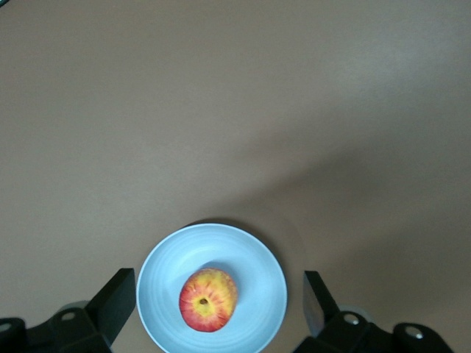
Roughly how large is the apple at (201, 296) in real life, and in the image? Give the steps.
Actual size ≈ 6.7 cm
Edge pixels: (182, 287), (232, 312)
Apparent size = sqrt((232 - 182)^2 + (312 - 287)^2) = 56 px
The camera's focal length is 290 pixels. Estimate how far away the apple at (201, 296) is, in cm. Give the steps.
Depth = focal length * actual size / apparent size = 290 * 6.7 / 56 = 34.7 cm
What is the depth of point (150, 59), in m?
0.38
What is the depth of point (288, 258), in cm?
39.7
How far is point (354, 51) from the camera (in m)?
0.38
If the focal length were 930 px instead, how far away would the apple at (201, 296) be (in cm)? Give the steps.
Depth = focal length * actual size / apparent size = 930 * 6.7 / 56 = 111.3 cm
